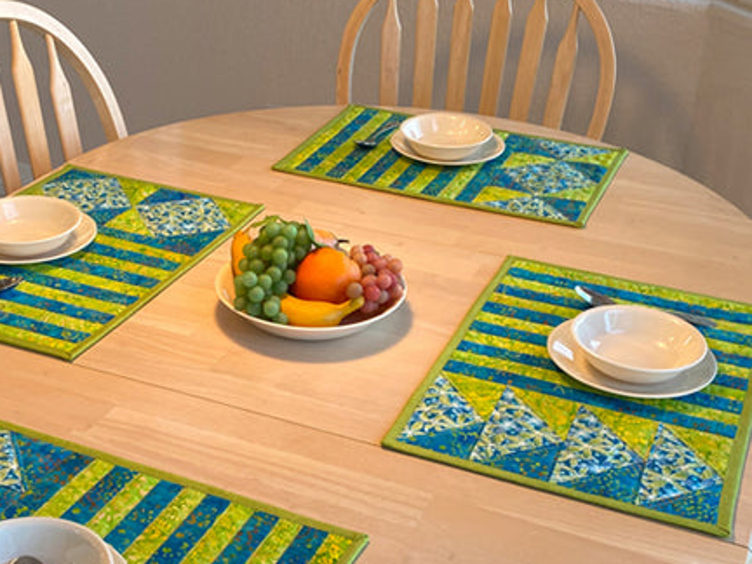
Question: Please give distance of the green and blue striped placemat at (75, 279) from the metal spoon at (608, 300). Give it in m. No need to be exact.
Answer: 0.6

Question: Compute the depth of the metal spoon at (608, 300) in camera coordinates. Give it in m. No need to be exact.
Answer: 1.8

